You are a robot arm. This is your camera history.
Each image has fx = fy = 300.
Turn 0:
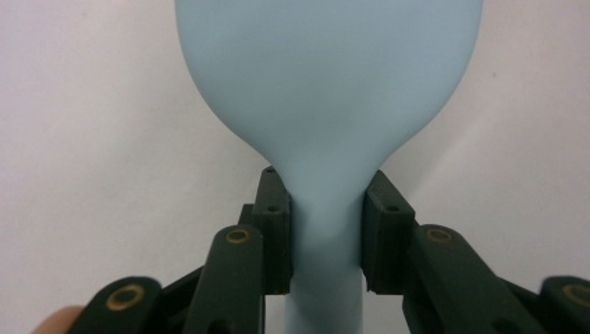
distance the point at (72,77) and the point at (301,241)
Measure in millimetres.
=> Around 176 millimetres.
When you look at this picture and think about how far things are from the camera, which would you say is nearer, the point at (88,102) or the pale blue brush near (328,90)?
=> The pale blue brush near (328,90).
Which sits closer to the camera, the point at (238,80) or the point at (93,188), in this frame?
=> The point at (238,80).
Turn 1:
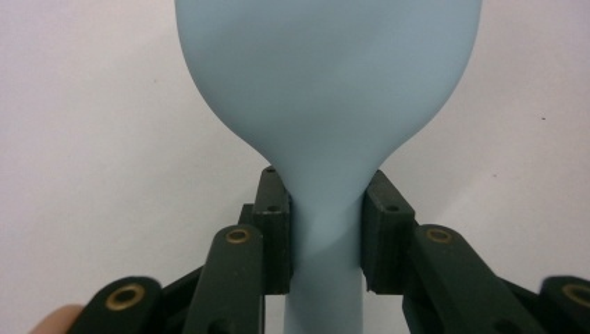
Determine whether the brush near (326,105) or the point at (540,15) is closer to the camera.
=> The brush near (326,105).
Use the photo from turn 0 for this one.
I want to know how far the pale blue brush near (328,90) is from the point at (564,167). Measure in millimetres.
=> Around 150 millimetres.
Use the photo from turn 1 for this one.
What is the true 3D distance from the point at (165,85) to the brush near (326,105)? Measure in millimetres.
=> Around 180 millimetres.
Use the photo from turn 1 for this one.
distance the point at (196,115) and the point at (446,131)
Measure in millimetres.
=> Around 162 millimetres.
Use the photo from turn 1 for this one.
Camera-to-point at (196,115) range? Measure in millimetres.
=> Around 203 millimetres.
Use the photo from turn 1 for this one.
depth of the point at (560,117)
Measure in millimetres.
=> Around 189 millimetres.
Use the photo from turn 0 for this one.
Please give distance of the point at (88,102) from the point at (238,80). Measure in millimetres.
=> Around 152 millimetres.
